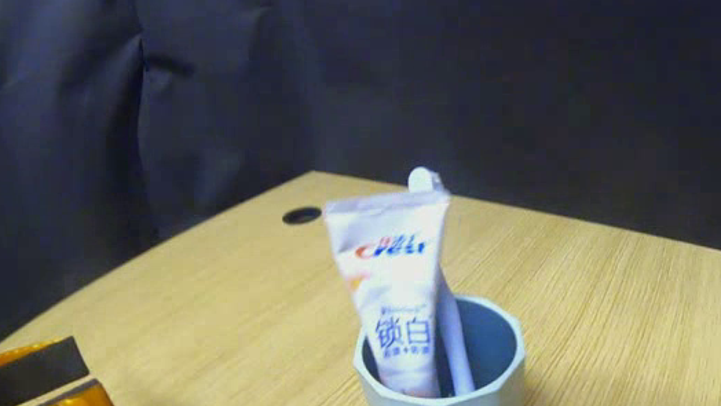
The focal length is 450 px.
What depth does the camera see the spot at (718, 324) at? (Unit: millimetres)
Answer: 267 mm
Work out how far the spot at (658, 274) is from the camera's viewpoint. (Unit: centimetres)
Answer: 35.1 cm
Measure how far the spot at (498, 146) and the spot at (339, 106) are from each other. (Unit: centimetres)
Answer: 25.7 cm
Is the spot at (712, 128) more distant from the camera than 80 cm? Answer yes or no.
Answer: no
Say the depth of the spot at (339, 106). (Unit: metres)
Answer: 0.648 m
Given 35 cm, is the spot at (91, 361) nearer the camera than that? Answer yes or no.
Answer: no
